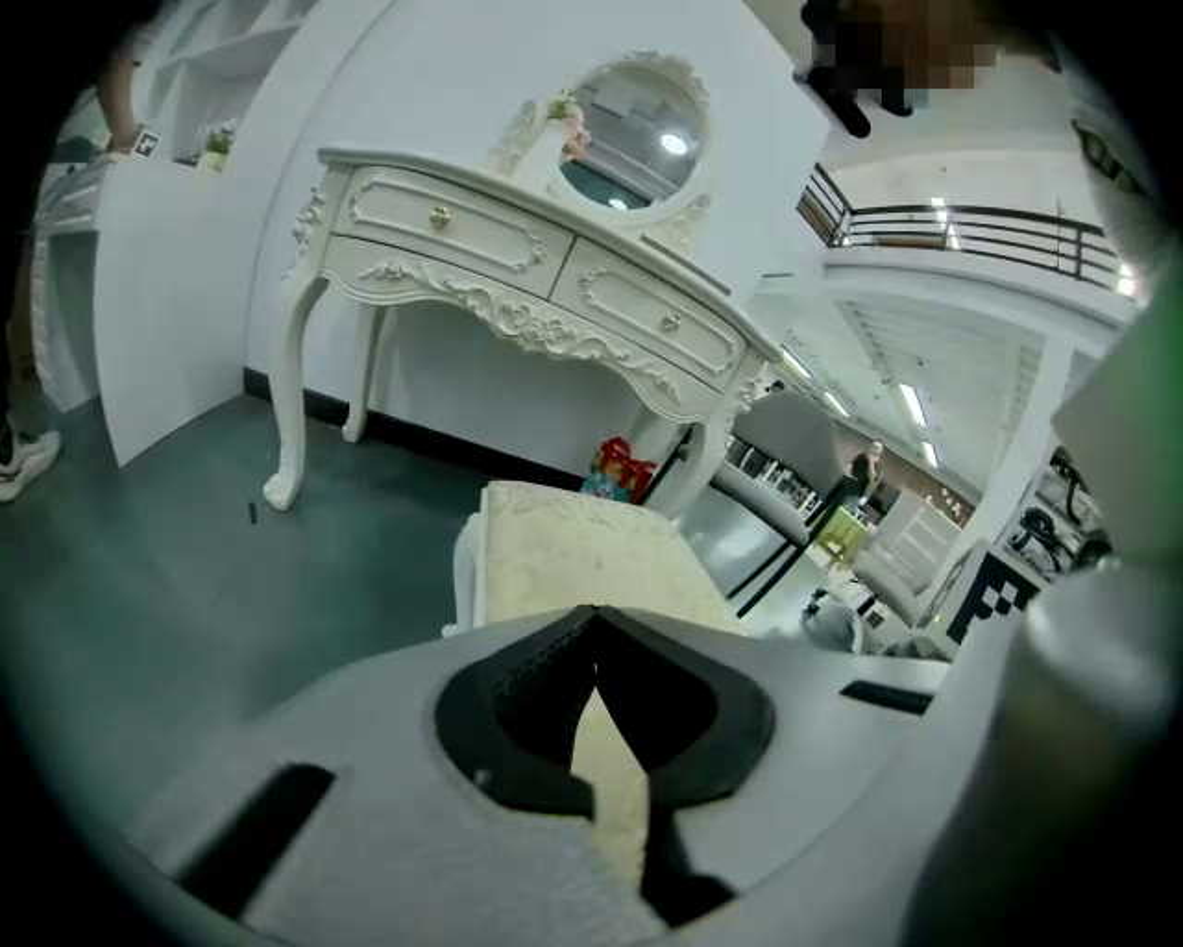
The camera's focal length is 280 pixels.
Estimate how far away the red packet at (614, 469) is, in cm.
89.4
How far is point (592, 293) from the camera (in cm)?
42.0
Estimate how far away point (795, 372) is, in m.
4.53
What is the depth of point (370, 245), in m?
0.29
